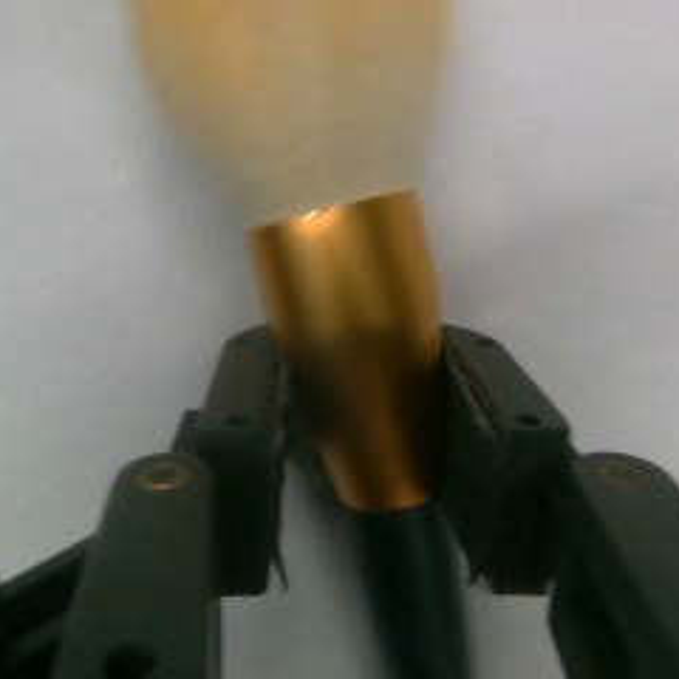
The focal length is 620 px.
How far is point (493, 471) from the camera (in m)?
0.071
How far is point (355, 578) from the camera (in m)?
0.105
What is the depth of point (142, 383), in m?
0.108
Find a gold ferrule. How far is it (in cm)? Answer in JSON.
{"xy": [346, 287], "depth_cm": 7.3}
